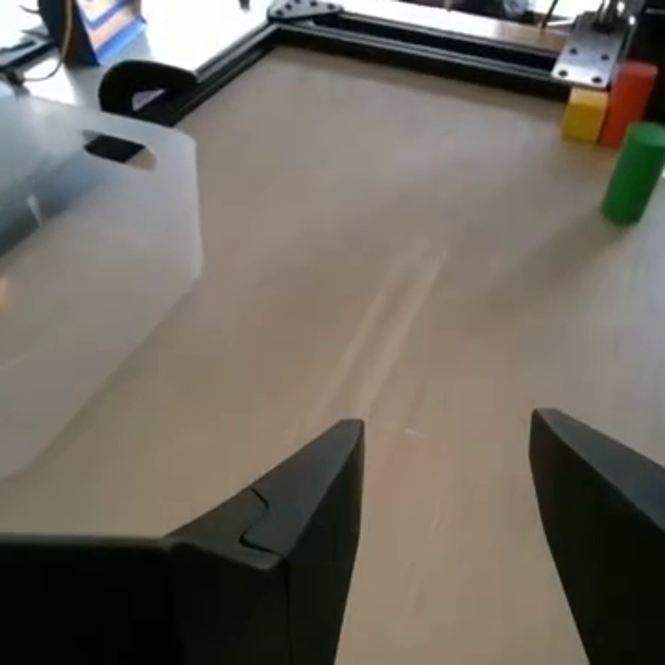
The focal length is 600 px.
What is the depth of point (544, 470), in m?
0.10
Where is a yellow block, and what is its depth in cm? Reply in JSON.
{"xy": [584, 113], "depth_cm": 48.7}
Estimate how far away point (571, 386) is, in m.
0.32
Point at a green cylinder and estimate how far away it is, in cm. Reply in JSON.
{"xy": [651, 141], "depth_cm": 38.8}
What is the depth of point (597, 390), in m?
0.32
